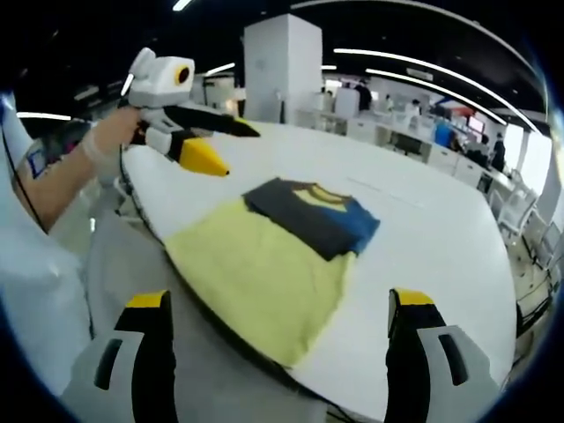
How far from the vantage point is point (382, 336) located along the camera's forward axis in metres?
0.205

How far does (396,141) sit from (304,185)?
123.79 inches

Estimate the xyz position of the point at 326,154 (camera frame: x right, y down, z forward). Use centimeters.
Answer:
(21.9, -26.3, 82.3)

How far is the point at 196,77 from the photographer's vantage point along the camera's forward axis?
4.743 meters

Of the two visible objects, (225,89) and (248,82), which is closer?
(248,82)

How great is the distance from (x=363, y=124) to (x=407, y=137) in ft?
3.947

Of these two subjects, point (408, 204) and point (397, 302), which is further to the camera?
point (408, 204)

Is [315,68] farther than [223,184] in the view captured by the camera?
Yes

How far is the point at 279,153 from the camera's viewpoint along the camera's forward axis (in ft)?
2.677

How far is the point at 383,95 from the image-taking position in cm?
500.6

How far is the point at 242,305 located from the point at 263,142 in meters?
0.896

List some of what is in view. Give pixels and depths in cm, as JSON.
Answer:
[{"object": "yellow template", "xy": [260, 278], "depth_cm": 30.7}, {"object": "white table", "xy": [423, 229], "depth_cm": 39.6}, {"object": "folded garment", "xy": [314, 216], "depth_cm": 44.1}]

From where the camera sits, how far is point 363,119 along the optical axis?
214.6cm

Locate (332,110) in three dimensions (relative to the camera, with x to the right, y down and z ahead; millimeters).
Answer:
(804, -1521, 2453)

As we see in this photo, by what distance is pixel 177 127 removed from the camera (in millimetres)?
129

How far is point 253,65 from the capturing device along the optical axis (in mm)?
2564

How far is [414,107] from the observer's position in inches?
150.50

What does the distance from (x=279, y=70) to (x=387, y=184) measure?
9.199 ft
